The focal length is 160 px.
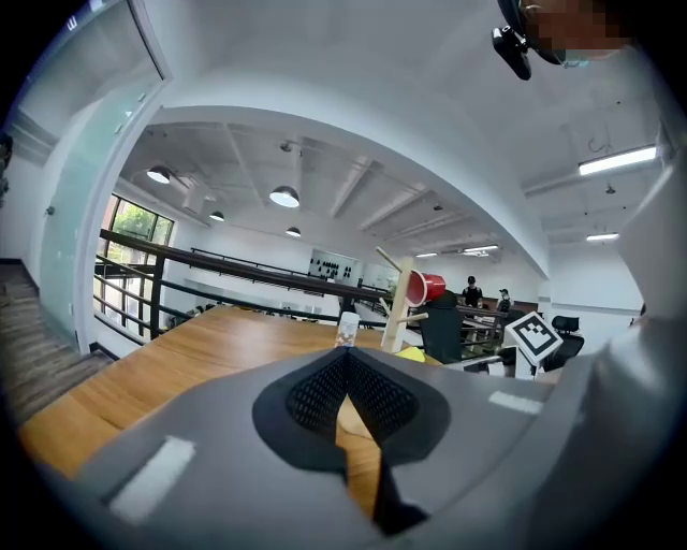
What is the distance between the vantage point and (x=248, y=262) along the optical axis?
5.998m

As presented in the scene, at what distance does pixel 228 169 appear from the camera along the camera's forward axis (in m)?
3.535

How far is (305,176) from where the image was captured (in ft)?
13.352

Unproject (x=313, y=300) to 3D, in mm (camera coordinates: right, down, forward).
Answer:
(-1366, 1302, 6729)

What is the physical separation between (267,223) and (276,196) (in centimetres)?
426.5

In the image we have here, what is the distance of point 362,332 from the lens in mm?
863

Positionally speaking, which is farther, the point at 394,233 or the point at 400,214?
the point at 394,233

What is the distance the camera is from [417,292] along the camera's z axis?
0.963ft

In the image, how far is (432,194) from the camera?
138.98 inches

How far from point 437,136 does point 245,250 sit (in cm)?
700.9

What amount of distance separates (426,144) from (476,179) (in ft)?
2.638

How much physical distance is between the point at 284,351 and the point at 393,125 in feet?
5.970

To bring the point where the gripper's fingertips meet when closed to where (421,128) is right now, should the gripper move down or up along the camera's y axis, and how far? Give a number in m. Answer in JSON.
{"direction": "up", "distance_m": 1.483}

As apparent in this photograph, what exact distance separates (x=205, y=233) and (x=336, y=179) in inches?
229.18

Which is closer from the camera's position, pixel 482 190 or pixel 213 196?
pixel 482 190

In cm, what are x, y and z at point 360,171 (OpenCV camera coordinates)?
(33.1, -232.0, 345.6)

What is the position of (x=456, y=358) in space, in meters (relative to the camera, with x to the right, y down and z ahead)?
(0.846, 0.679, 1.003)

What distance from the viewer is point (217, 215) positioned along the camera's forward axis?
4.519 meters

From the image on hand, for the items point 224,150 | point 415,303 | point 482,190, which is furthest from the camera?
point 224,150

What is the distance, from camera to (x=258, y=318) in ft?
2.239

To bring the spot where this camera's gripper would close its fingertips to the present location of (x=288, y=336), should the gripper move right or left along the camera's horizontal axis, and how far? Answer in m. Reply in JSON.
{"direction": "left", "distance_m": 0.234}

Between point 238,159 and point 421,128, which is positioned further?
point 238,159

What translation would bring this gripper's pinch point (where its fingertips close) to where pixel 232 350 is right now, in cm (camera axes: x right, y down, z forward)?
(-32.8, 17.6, 26.3)

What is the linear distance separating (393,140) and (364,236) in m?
6.268

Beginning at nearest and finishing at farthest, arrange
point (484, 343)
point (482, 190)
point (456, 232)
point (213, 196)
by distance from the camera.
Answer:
1. point (482, 190)
2. point (484, 343)
3. point (213, 196)
4. point (456, 232)

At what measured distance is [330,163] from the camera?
343.5cm

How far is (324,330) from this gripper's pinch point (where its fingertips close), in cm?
71.0
